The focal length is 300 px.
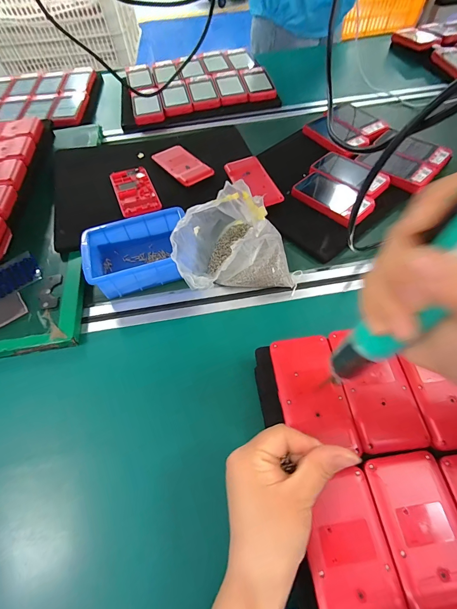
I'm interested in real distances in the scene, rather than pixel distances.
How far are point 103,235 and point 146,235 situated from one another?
0.198 feet

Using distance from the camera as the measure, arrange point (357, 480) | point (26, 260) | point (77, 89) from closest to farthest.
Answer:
point (357, 480) → point (26, 260) → point (77, 89)

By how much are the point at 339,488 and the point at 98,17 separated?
1.823 m

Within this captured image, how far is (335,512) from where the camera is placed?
9.70 inches

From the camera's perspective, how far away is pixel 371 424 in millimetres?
280

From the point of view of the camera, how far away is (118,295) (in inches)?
16.76

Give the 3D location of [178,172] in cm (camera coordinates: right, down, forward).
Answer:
(-8.7, -23.0, 53.1)

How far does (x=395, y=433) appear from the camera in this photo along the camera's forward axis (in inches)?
10.80

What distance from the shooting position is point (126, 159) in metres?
0.571

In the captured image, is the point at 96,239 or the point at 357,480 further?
the point at 96,239

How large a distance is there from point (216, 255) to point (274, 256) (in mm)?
88

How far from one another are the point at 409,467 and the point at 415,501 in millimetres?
24

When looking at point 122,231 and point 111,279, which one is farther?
point 122,231

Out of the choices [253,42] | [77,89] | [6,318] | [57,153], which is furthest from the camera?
[253,42]

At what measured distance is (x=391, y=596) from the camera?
0.222m

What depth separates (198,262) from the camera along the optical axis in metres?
0.405

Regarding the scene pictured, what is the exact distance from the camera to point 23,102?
695mm

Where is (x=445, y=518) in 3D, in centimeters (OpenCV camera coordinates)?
(17.3, 17.1, 24.4)

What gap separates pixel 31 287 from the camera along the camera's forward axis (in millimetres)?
426

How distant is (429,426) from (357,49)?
1.321 m

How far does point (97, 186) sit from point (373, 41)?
4.000 feet

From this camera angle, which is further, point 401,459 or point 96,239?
point 96,239

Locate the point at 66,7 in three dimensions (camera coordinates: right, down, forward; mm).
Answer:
(-662, -1212, 1246)
